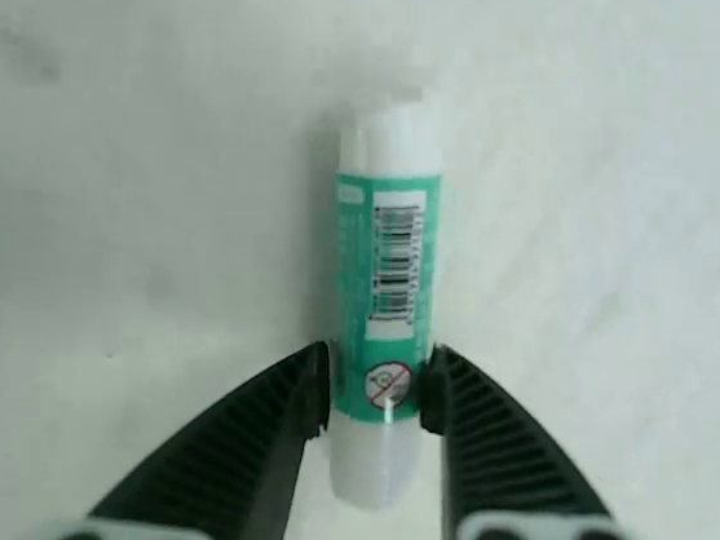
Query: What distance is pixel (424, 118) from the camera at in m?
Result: The depth is 0.104 metres.
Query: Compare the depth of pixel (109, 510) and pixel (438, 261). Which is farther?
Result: Pixel (438, 261) is the farther one.
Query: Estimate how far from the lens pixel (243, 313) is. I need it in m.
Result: Roughly 0.130 metres from the viewpoint.
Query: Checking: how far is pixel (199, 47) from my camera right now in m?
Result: Roughly 0.114 metres from the viewpoint.
